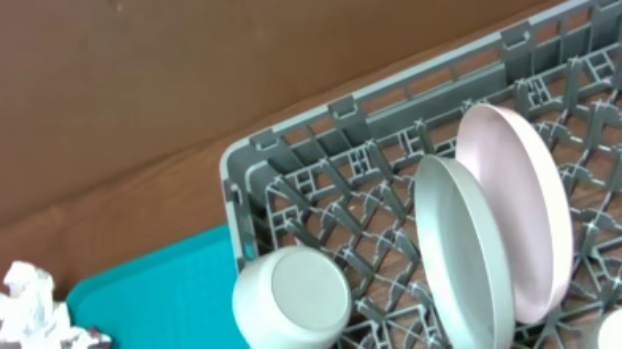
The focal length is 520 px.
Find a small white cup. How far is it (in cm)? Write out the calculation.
Location: (292, 289)
Edges: (250, 345), (333, 262)
Span in pixels = √((333 - 250)² + (345 - 262)²) = 117 px
Physical span ≈ 11.2 cm
Depth = focal length × physical span / span in pixels = 520 × 11.2 / 117 = 49.8 cm
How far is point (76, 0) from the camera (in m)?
0.497
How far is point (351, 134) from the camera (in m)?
0.594
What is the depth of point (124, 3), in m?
0.510
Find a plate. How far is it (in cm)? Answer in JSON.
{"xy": [465, 260], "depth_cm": 44.9}
